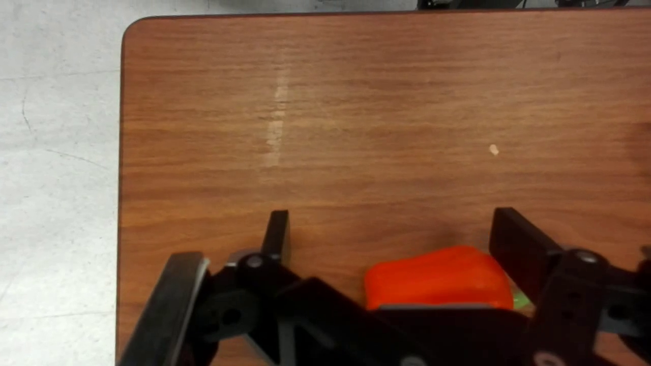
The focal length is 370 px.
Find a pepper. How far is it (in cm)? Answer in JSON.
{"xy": [440, 280], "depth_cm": 15.0}
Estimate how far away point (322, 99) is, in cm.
19.0
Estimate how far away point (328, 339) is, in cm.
7.9
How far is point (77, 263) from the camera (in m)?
0.88
